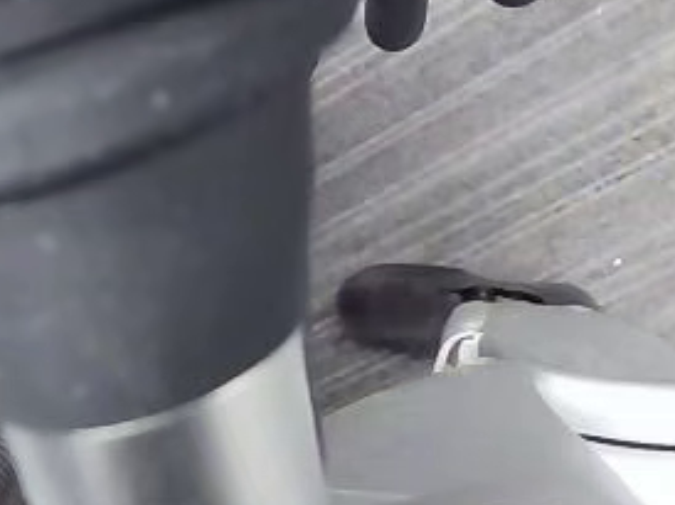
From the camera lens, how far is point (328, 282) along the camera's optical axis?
637mm

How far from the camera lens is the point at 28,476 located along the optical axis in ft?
0.296

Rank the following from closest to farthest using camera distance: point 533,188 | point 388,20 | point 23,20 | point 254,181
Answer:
point 23,20 < point 254,181 < point 388,20 < point 533,188

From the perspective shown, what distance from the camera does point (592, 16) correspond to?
1.968 feet

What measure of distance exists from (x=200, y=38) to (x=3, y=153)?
19 millimetres

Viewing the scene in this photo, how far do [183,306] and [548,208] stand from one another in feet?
1.837

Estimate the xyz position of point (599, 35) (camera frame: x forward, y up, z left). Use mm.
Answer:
(599, 167, -198)

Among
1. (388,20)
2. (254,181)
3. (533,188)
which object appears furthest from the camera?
(533,188)

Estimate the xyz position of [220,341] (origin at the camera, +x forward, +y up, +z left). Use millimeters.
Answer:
(83, -10, 13)

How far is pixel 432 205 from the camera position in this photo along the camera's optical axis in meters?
0.621

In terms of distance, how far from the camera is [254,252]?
0.080 m

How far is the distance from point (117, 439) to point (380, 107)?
56.5 centimetres

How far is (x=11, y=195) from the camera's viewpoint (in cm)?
6.1

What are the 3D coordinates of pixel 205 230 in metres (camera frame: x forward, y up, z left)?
(0.074, 0.002, 0.013)

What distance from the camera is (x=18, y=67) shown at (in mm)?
56

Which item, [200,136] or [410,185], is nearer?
[200,136]

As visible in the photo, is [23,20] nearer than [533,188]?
Yes

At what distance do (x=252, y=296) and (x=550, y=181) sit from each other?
554mm

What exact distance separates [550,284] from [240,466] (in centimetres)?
54.3

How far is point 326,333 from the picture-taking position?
63.7cm

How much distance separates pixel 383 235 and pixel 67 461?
1.798 ft

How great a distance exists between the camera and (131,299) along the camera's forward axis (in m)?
0.073

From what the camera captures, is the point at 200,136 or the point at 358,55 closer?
the point at 200,136
